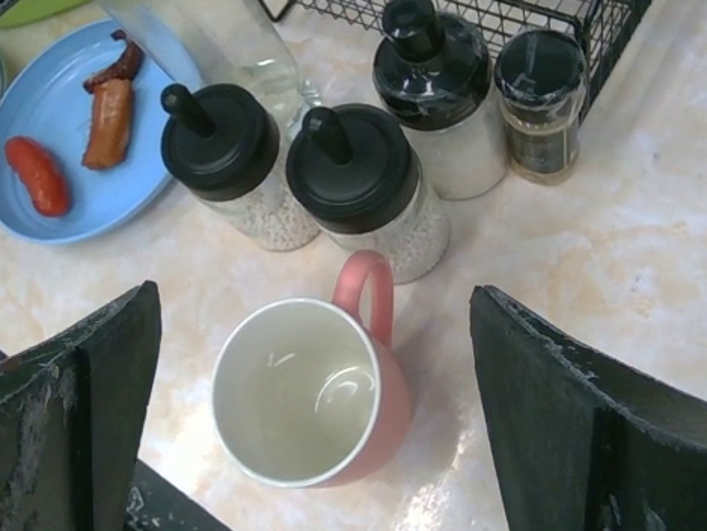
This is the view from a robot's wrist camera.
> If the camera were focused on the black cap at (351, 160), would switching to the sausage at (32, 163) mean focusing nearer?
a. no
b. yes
a
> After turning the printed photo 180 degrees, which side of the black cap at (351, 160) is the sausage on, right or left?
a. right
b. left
a
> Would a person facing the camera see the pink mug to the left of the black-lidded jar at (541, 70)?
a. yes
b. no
b
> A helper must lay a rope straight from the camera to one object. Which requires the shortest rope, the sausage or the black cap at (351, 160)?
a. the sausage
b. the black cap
b
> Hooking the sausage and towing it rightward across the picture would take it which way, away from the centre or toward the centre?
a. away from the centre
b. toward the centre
b
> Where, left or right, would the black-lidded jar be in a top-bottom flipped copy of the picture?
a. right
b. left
a
